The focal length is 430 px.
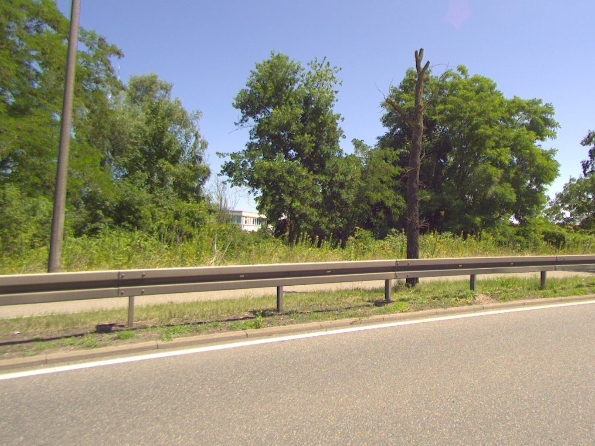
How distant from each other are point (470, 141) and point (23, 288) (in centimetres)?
2233

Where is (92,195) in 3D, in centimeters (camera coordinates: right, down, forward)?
(-892, -116, 1987)

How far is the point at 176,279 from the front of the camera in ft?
18.1

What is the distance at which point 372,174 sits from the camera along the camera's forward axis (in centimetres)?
2409

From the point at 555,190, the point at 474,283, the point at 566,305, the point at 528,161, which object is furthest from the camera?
the point at 555,190

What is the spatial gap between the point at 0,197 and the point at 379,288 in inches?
553

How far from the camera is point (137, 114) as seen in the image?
2489 centimetres

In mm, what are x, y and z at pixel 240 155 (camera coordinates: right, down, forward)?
(-2537, -2939, 19750)

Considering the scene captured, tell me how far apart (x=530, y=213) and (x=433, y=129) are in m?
8.03

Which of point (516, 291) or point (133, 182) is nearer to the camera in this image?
point (516, 291)

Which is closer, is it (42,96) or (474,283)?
(474,283)

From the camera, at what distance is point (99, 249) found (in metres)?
13.2

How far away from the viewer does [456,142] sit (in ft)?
78.1

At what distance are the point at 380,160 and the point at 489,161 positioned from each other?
6.79 meters

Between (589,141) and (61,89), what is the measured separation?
43456 millimetres

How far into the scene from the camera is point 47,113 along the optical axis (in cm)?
1721

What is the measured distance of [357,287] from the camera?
8.38 m

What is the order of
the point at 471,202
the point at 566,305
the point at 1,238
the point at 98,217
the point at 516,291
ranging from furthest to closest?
the point at 471,202
the point at 98,217
the point at 1,238
the point at 516,291
the point at 566,305

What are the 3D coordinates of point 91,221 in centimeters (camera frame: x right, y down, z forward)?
(-912, -8, 2023)

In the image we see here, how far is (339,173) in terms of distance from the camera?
21078mm

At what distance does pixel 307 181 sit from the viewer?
65.2 feet

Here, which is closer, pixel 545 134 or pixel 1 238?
pixel 1 238

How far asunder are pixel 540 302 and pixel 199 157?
78.7ft
